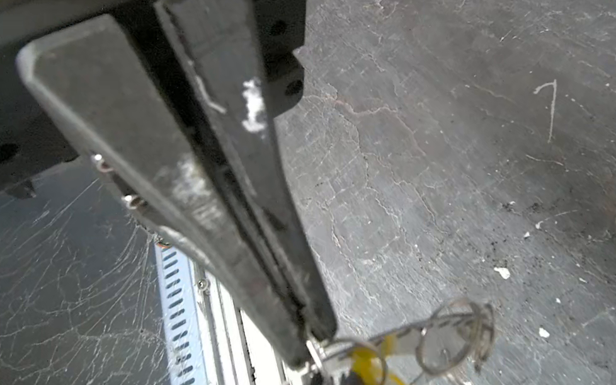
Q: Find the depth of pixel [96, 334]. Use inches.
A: 19.6 in.
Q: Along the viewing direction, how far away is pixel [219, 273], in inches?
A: 3.6 in.
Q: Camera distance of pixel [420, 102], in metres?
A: 0.459 m.
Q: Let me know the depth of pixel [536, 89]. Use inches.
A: 16.3 in.
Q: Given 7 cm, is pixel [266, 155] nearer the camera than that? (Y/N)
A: N.
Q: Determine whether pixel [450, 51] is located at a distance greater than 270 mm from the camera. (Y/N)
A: Y.
